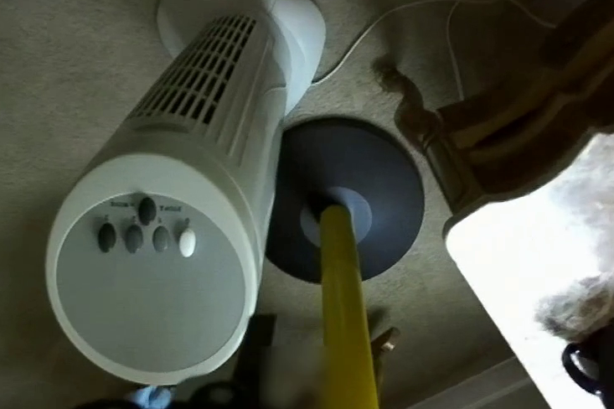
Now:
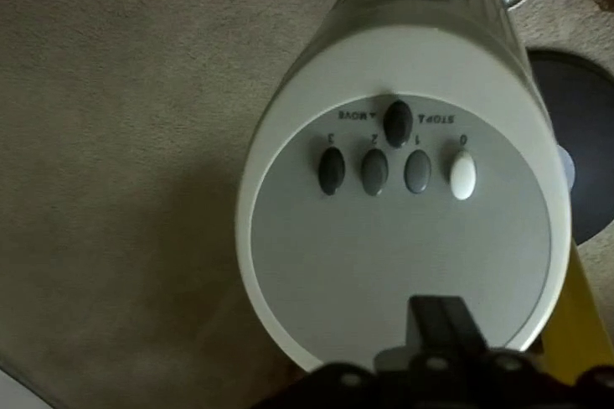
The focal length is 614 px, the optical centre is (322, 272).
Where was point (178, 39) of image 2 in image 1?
[27, 88]
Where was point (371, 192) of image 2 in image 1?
[132, 251]
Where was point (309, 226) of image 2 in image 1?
[95, 272]
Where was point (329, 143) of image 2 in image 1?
[105, 220]
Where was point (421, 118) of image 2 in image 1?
[161, 208]
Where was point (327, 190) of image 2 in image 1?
[104, 249]
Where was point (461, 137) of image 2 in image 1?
[186, 219]
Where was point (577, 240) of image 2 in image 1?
[379, 269]
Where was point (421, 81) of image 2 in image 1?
[161, 186]
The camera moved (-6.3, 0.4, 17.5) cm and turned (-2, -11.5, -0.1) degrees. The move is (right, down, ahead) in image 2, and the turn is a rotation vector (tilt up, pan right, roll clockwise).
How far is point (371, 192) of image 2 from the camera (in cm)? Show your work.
Same point in image 1: (132, 251)
Lens distortion: small
Corrected for the turn = (132, 251) rotated by (2, 11.5, 0.1) degrees = (261, 230)
Parallax in x = 261 - 371 = -110 px
Pixels from centre = 261 - 322 = -61 px
Depth = (focal length · move right - pixels from centre · move ahead) / parallax = (614 · (-6.3) - (-61) · 17.5) / (-110) = (-3868.2 - (-1067.5)) / (-110) = -2800.7 / (-110) = 25.5 cm
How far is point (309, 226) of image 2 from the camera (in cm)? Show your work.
Same point in image 1: (95, 272)
Lens distortion: small
Corrected for the turn = (95, 272) rotated by (2, 11.5, 0.1) degrees = (227, 251)
Parallax in x = 227 - 309 = -82 px
Pixels from centre = 227 - 322 = -95 px
Depth = (focal length · move right - pixels from centre · move ahead) / parallax = (614 · (-6.3) - (-95) · 17.5) / (-82) = (-3868.2 - (-1662.5)) / (-82) = -2205.7 / (-82) = 26.9 cm
